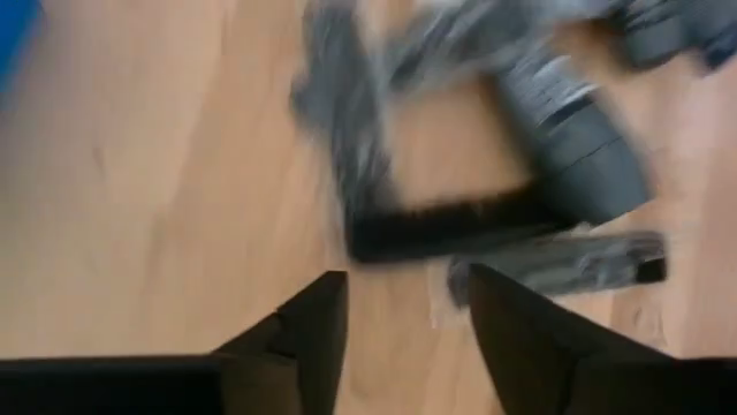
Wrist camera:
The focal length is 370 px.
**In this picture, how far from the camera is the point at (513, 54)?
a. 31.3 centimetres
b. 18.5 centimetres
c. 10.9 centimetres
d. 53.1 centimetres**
b

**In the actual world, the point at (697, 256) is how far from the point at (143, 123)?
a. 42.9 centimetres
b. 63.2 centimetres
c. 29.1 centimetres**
c

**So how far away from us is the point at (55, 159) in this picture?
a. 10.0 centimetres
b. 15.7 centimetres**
b

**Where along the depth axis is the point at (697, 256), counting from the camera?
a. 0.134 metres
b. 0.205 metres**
b

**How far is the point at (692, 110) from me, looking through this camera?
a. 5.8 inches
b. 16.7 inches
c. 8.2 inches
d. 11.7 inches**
c

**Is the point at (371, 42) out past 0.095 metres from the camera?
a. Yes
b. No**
a

